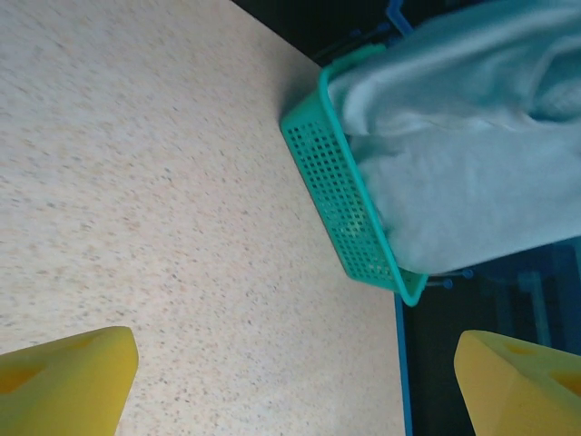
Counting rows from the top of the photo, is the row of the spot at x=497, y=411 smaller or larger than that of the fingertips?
larger
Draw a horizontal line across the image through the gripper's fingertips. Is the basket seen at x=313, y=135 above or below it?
above
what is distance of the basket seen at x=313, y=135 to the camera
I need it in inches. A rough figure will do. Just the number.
18
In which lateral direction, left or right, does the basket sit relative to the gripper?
right
